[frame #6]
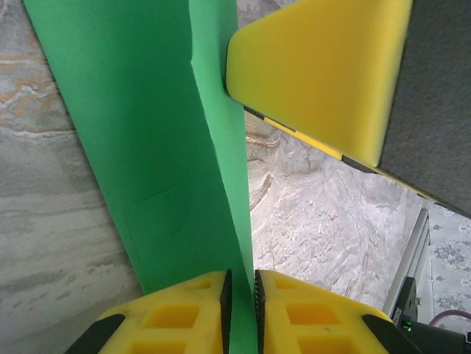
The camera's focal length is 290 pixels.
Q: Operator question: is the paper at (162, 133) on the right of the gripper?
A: no
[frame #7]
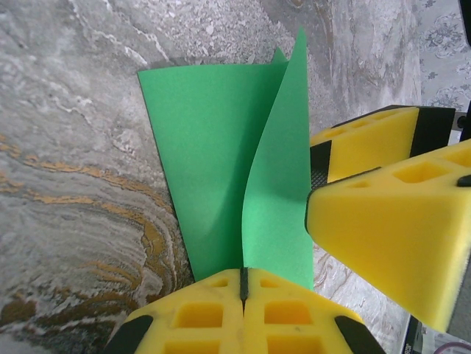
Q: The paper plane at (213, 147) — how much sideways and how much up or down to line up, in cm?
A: left: 1.0 cm and up: 4.1 cm
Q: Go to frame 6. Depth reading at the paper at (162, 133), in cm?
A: 7.2 cm
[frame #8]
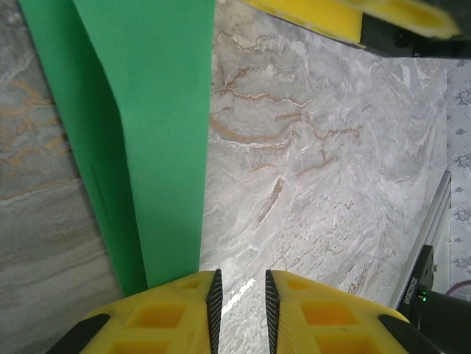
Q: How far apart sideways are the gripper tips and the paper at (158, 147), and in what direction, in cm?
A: left: 2.4 cm
